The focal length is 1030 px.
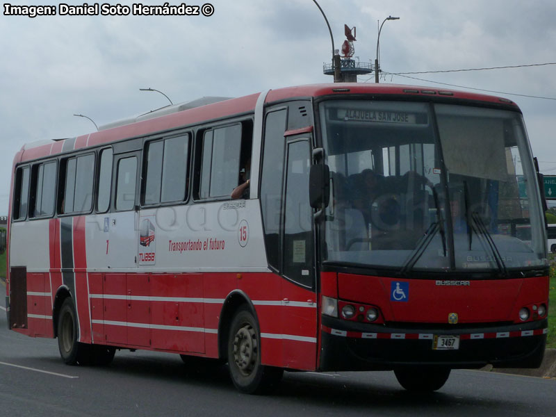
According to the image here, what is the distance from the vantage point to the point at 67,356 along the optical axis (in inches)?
647

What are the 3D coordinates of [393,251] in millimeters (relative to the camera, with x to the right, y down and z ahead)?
(1106, 411, 9875)

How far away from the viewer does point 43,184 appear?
58.3 ft

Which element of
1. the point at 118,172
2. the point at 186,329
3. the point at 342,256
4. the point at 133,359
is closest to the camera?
the point at 342,256

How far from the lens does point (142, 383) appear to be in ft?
43.1

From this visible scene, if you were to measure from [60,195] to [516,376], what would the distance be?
309 inches

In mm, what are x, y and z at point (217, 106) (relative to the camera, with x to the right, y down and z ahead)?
(-743, -1244, 12547)

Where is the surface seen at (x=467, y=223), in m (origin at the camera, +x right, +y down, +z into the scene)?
(1.88, 0.15, 10.19)

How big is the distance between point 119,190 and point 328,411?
607cm

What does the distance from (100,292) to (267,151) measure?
5.13 m

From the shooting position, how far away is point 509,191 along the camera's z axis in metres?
10.6

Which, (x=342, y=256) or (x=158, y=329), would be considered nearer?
(x=342, y=256)

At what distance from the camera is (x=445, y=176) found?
10219 millimetres

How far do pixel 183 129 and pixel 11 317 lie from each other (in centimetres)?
694

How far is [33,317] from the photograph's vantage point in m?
17.7

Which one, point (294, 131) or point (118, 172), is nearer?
point (294, 131)

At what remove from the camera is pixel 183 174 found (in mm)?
13000

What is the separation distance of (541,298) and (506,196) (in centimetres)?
110

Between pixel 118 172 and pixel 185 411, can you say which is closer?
pixel 185 411

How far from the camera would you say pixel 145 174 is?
46.2 feet

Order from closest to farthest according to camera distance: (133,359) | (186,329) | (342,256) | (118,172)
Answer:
(342,256) → (186,329) → (118,172) → (133,359)

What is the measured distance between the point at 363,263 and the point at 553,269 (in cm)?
2004

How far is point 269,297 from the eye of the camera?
35.7 feet
